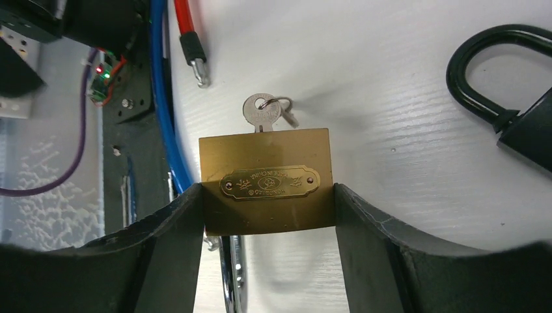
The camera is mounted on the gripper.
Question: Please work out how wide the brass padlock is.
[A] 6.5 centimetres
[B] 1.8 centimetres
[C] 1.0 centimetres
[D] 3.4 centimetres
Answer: A

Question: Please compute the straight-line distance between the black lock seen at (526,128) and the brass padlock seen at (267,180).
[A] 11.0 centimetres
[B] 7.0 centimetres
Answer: A

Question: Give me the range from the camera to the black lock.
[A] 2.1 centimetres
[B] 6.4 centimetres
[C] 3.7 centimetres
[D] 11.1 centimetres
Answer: D

